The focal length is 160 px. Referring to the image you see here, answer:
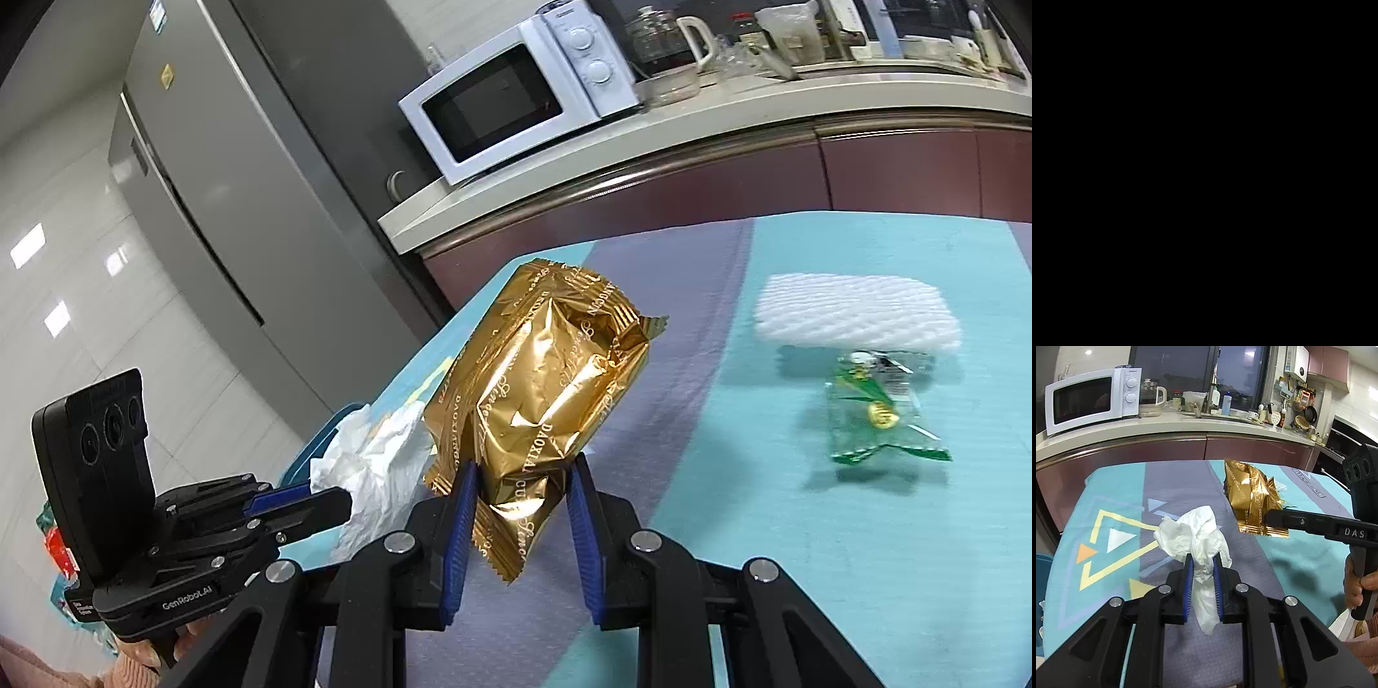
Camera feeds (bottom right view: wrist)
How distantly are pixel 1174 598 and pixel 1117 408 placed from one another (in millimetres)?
746

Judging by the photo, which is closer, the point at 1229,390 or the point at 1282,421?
the point at 1229,390

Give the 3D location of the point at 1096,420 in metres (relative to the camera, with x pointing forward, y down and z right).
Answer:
(0.475, -0.409, -0.464)

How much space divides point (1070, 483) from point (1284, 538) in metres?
0.658

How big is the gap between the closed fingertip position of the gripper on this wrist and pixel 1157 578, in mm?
73

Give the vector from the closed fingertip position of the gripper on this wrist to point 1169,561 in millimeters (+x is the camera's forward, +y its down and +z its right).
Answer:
(58, 20, -42)

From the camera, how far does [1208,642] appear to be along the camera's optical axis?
122 millimetres

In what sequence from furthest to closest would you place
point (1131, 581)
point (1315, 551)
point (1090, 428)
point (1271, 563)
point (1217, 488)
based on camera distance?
point (1090, 428)
point (1217, 488)
point (1315, 551)
point (1271, 563)
point (1131, 581)

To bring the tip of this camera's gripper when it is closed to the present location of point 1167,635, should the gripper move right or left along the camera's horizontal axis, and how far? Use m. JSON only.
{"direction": "left", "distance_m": 0.032}

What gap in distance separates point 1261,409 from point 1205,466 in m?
1.543

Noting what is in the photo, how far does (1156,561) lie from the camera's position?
18.5 centimetres

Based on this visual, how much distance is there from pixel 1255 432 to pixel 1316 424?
1553 millimetres

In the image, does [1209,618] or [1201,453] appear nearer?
[1209,618]

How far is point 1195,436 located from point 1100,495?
0.484 m

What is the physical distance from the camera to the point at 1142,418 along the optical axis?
0.592 metres

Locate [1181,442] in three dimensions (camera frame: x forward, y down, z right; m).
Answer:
(0.590, -0.297, -0.099)

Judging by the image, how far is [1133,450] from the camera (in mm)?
501

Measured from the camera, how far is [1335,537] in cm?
10.2

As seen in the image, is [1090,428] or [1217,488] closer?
[1217,488]

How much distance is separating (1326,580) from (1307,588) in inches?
1.98

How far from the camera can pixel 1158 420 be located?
545 millimetres

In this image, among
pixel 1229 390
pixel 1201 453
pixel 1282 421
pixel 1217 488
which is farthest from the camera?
pixel 1282 421

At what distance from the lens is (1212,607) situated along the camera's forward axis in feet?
0.388

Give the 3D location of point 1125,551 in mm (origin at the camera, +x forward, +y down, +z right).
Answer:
(185, 44, -104)

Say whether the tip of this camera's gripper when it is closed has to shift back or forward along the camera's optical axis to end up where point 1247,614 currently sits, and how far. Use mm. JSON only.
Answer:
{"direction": "back", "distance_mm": 68}

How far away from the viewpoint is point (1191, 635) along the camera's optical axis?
0.412 feet

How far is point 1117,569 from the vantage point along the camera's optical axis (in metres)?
0.165
